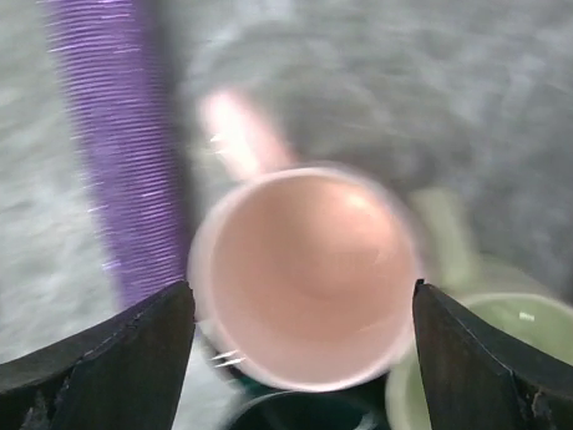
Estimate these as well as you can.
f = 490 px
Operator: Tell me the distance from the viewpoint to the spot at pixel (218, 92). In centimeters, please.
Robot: The spot at pixel (218, 92) sits about 27cm away.
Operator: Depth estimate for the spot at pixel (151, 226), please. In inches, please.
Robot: The camera is 10in from the spot at pixel (151, 226).
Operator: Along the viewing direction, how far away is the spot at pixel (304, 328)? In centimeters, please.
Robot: I'd say 23cm.
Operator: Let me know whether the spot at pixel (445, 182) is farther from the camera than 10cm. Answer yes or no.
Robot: Yes.
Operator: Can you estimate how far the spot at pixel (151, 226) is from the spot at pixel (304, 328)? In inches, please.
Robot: ~4in
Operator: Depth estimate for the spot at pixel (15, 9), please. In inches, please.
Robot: Approximately 11in.
